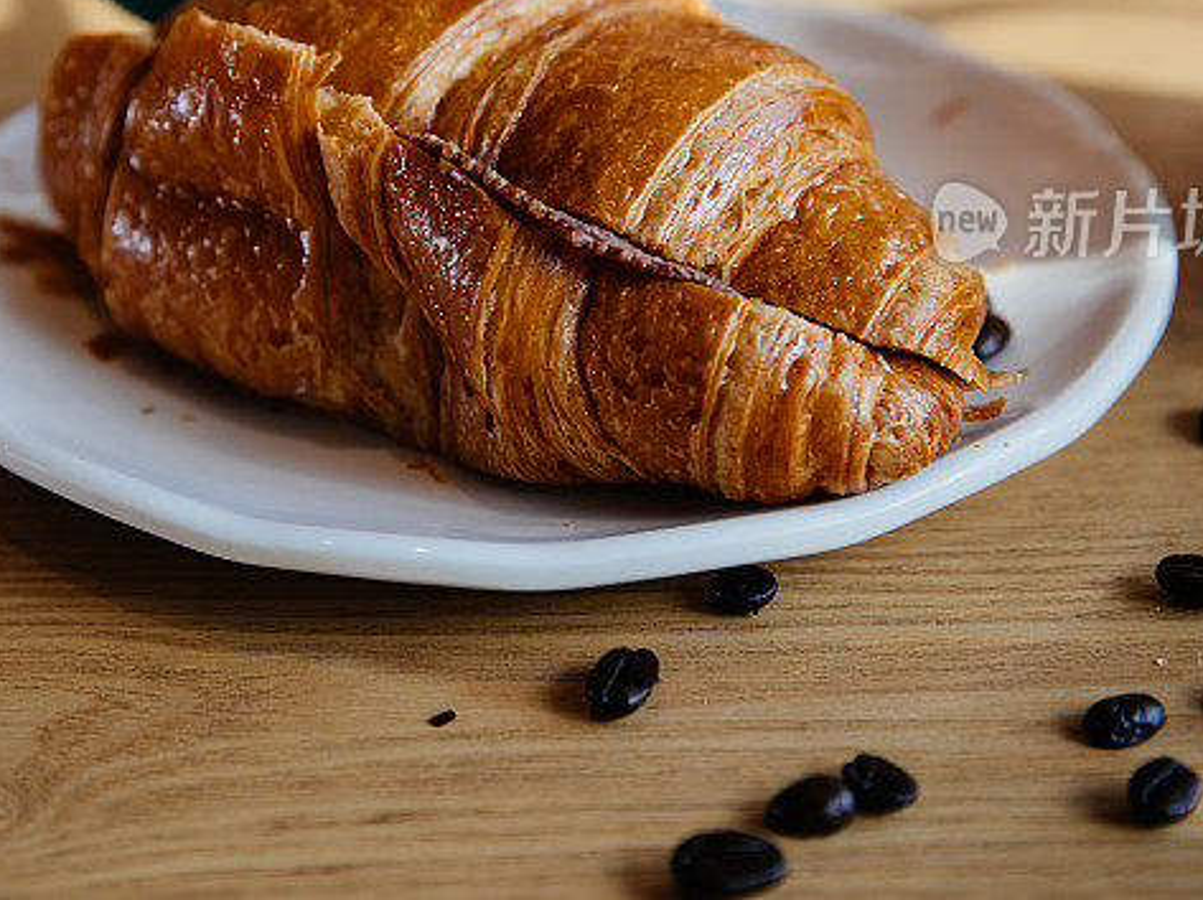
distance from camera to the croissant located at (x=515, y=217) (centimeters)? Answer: 37.5 cm
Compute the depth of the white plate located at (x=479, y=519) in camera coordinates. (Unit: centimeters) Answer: 38.1 cm
